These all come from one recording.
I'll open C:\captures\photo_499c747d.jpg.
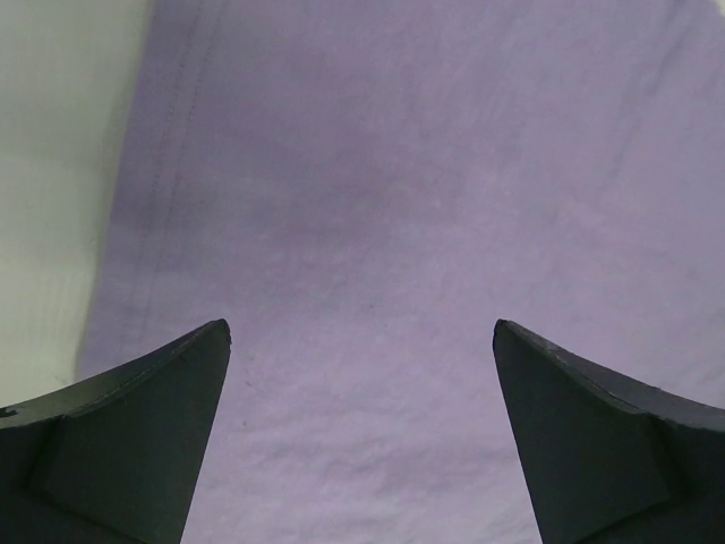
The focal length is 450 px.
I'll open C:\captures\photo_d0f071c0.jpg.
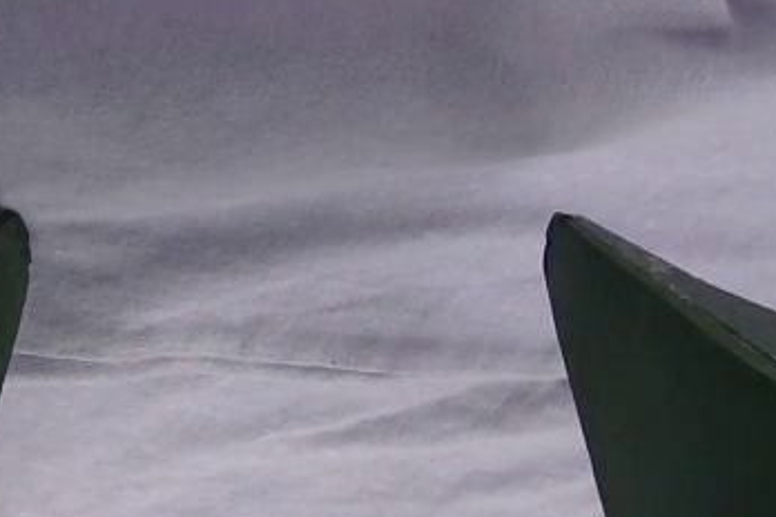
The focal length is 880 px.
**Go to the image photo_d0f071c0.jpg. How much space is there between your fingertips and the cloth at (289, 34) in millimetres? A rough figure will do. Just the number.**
35

